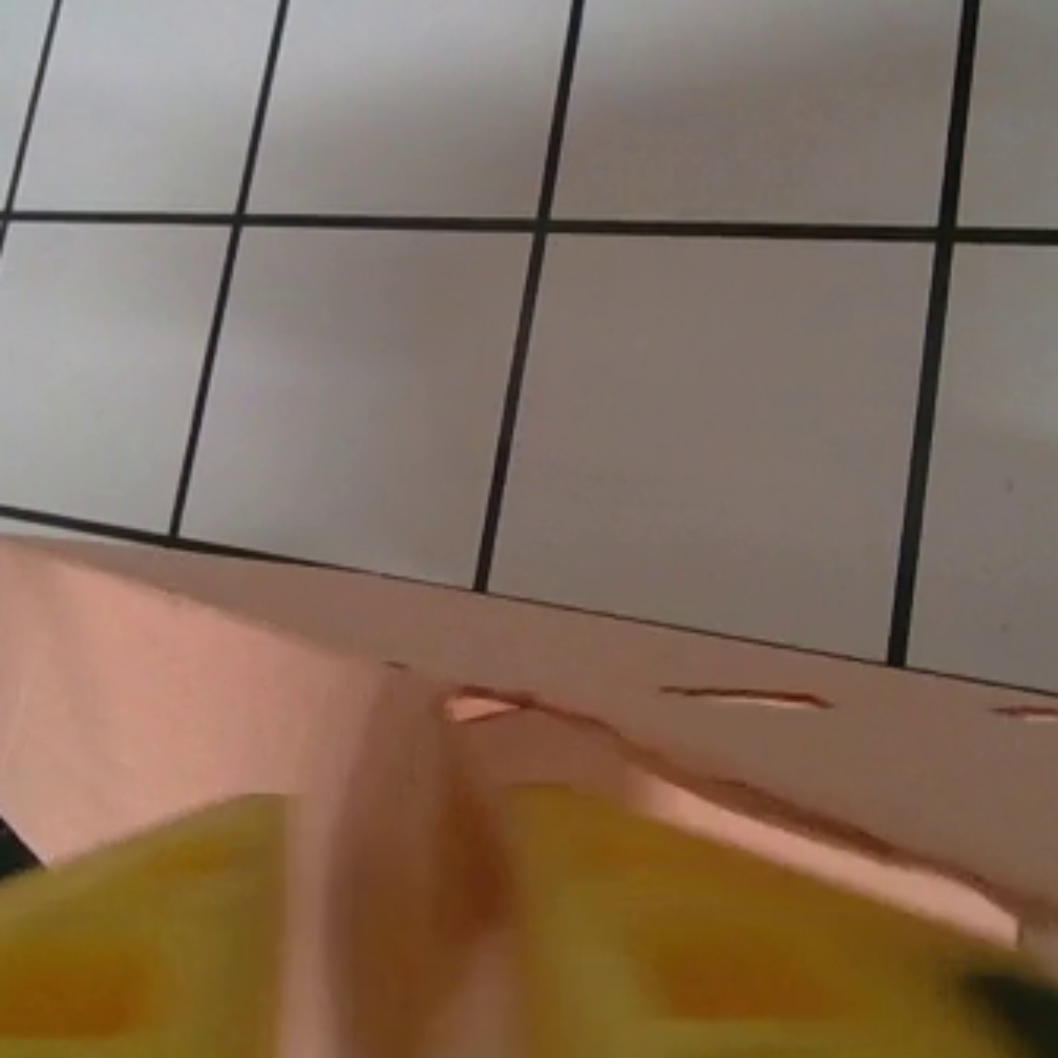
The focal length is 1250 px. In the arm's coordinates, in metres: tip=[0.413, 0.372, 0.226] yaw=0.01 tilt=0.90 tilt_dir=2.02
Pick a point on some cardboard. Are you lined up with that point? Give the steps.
Cardboard: at (140, 684)
Going straight down, the gripper lands at: (849, 822)
Offset right in the picture ~ -0.049 m
Offset up in the picture ~ 0.017 m
Picture right, in the arm's axes = (cos(yaw), sin(yaw)) = (cos(0.01), sin(0.01)) = (1.000, 0.010)
Picture up, in the arm's axes = (-sin(yaw), cos(yaw)) = (-0.010, 1.000)
Move = offset right * picture right + offset up * picture up = -0.049 * (1.000, 0.010) + 0.017 * (-0.010, 1.000) = (-0.049, 0.017) m
Target = tip + move = (0.413, 0.372) + (-0.049, 0.017) = (0.364, 0.389) m
Distance to move = sqrt((-0.049)**2 + 0.017**2) = 0.052 m
Lined up (within 0.02 m)? 0.052 >= 0.02, so no
